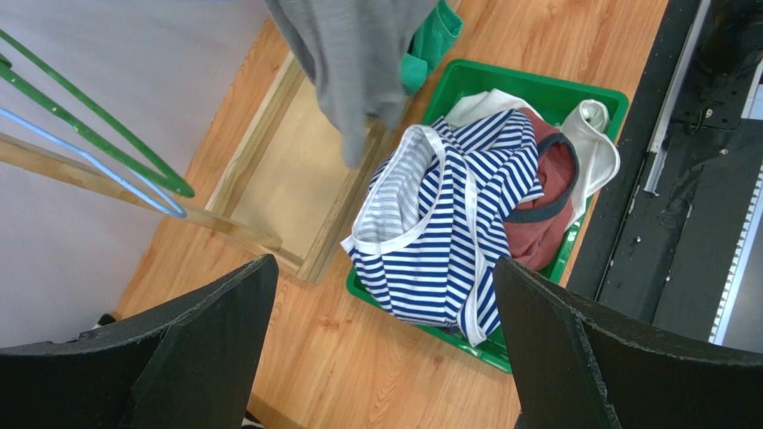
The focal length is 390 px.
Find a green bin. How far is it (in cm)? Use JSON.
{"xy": [555, 96], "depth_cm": 52.6}
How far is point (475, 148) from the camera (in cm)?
44.0
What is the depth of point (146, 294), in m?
0.711
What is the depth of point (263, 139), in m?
0.698
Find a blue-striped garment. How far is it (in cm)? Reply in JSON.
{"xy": [425, 246], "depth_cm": 39.1}
